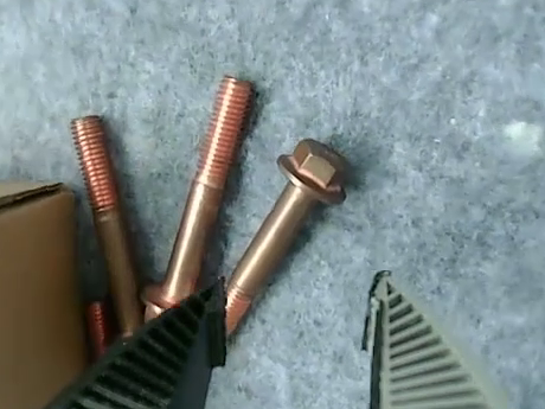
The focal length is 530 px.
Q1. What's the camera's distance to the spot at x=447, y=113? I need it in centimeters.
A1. 14.1 centimeters

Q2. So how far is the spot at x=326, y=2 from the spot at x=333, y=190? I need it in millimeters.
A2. 48 millimeters

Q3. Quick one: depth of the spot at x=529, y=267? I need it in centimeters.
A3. 14.6 centimeters

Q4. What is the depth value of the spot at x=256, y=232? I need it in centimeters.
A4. 15.2 centimeters

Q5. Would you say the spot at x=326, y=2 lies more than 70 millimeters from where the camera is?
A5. yep

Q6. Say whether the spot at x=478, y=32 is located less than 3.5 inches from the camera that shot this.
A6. nope

